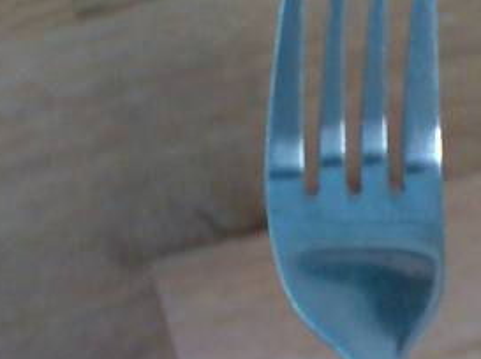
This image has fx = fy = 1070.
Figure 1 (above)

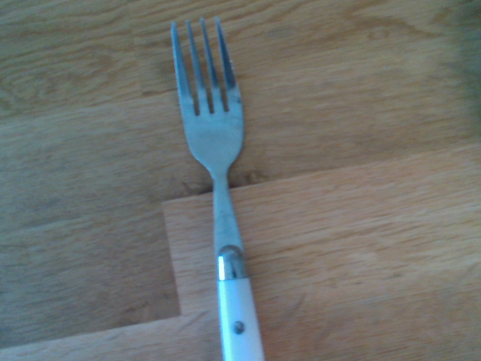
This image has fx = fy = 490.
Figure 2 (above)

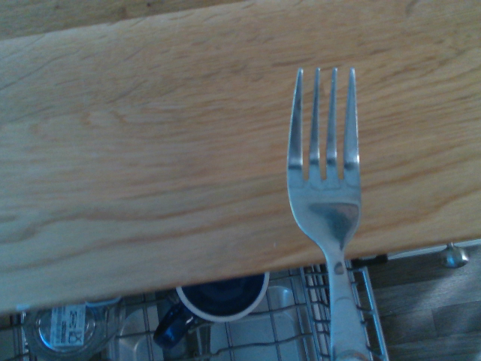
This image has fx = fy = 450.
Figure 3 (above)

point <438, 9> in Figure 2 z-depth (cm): 22.9
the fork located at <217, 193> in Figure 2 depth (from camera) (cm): 21.7
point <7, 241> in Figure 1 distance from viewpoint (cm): 19.3
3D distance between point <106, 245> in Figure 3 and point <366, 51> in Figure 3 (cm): 17.2
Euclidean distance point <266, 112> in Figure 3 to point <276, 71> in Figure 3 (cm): 2.4
